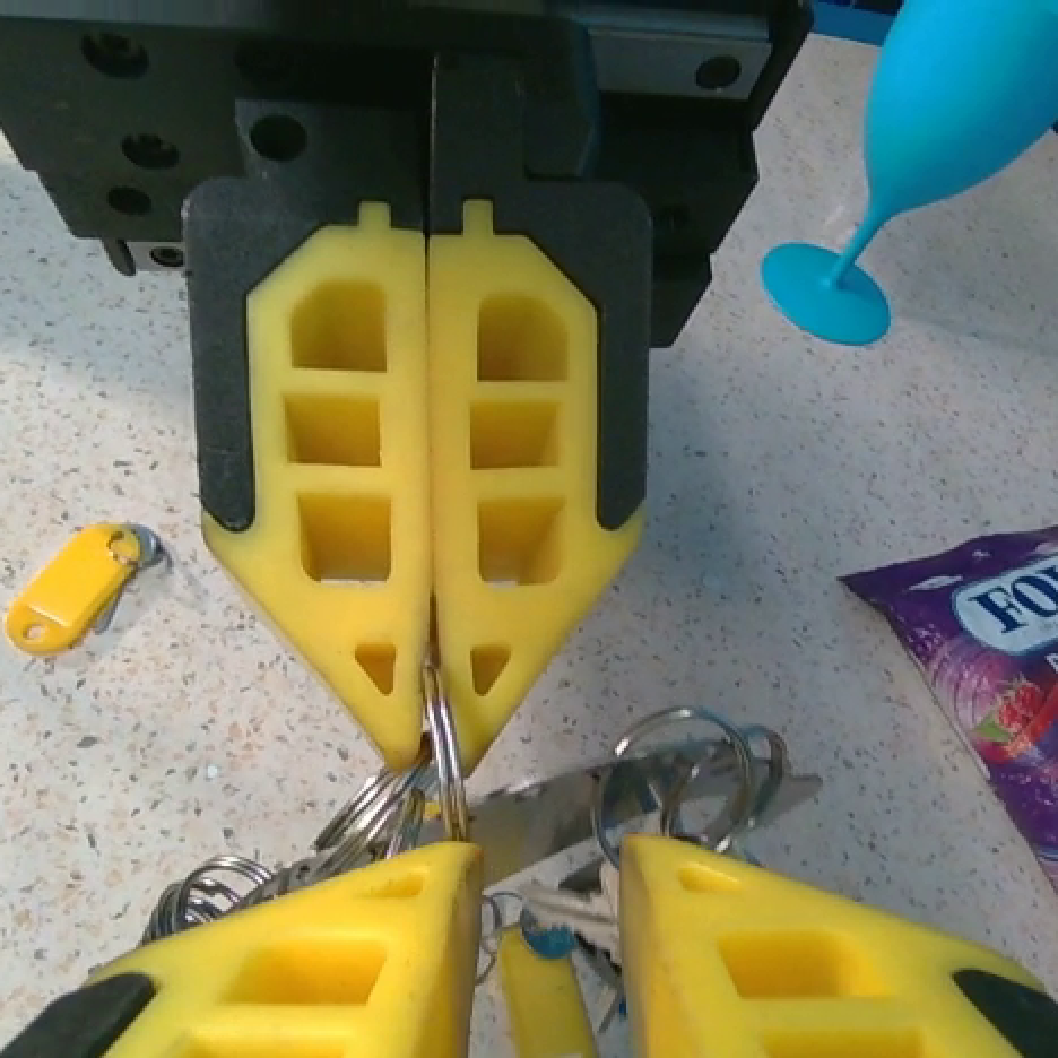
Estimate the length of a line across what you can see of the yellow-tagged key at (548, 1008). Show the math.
Real size ≈ 2.2 cm
Edge pixels: (509, 1017), (584, 1001)
Size in the image = √((584 − 509)² + (1017 − 1001)²) = 77 px
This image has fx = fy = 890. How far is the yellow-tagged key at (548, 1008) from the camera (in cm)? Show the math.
Depth = focal length × real size / size in the image = 890 × 2.2 / 77 = 25.4 cm
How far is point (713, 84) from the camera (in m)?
0.124
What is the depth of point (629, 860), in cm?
8.5
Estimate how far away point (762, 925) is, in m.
0.071
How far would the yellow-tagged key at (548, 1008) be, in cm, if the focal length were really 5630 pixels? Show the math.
Depth = focal length × real size / size in the image = 5630 × 2.2 / 77 = 160.9 cm
